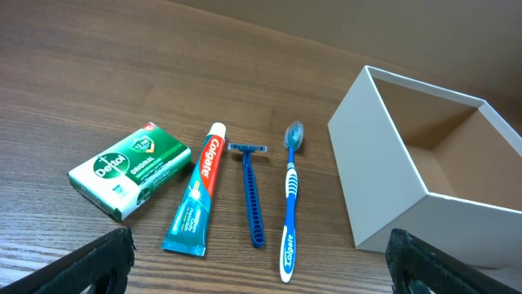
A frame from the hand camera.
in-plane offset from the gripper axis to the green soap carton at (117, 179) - Left by 117 millimetres and down by 45 millimetres
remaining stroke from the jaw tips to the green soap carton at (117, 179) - 109 millimetres
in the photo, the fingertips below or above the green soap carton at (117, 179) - Below
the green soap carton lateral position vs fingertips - Left by 117 millimetres
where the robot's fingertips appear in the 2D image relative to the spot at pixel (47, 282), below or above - Above
